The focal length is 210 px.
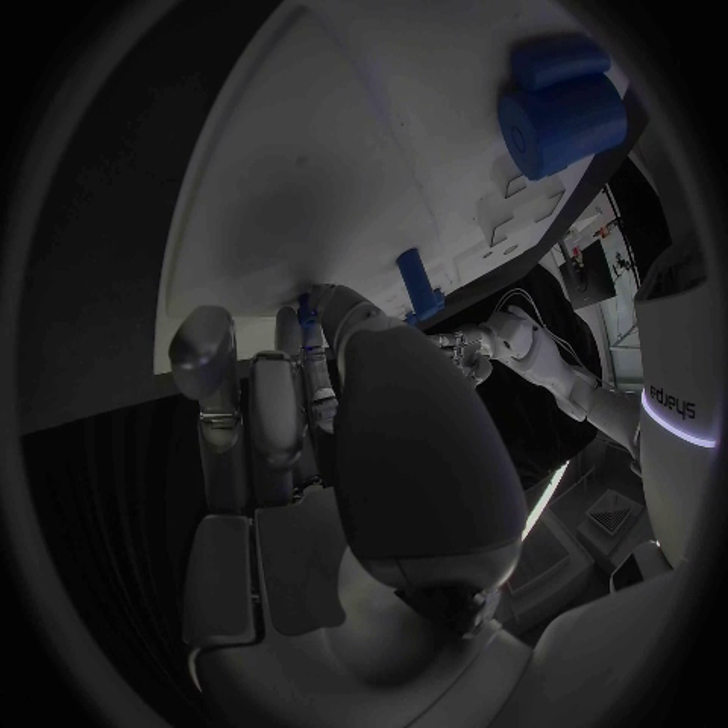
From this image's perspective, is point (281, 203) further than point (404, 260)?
No

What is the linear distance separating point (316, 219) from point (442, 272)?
183 mm

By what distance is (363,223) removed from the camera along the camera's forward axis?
0.278ft

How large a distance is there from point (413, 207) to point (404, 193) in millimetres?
13

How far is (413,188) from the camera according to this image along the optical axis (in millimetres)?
73

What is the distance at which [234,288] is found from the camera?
0.08 meters

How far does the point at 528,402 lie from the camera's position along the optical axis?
3.541 feet

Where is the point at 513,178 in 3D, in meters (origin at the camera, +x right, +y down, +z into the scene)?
(0.088, -0.084, 0.078)

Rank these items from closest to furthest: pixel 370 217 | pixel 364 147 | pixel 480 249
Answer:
pixel 364 147
pixel 370 217
pixel 480 249

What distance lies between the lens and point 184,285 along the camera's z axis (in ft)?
0.21

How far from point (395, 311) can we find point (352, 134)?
0.27m

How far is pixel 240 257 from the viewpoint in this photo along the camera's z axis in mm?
69

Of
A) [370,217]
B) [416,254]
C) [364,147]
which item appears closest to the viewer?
[364,147]

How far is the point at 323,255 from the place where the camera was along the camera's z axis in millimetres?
95

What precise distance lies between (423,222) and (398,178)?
42 millimetres

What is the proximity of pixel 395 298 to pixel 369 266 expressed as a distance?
132mm

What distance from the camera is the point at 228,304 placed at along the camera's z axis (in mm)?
90

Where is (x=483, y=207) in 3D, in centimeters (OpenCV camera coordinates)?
(8.6, -8.7, 11.2)

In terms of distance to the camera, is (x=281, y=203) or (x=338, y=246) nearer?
(x=281, y=203)

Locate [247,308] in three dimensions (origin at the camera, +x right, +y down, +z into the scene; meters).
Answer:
(-0.062, -0.024, 0.103)

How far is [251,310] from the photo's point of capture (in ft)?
0.35

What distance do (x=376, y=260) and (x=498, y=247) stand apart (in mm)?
174
